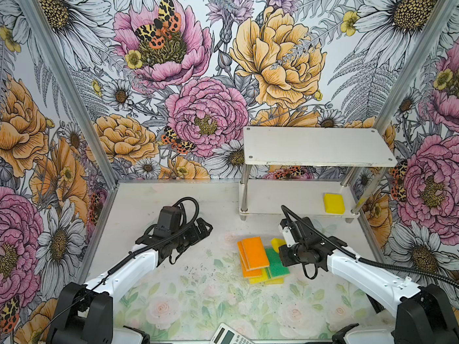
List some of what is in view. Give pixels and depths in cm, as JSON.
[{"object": "white two-tier shelf", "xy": [261, 197], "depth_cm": 108.2}]
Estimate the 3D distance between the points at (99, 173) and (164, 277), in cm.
60.0
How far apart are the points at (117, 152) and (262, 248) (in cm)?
80.1
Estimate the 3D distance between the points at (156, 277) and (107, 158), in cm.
63.2
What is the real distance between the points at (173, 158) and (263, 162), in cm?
52.6
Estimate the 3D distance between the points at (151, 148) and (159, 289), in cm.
62.3
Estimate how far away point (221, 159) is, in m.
1.191
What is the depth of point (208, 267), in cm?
94.9
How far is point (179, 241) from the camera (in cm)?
73.7
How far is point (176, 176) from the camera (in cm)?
128.3
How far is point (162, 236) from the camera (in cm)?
68.3
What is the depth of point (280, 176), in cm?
128.4
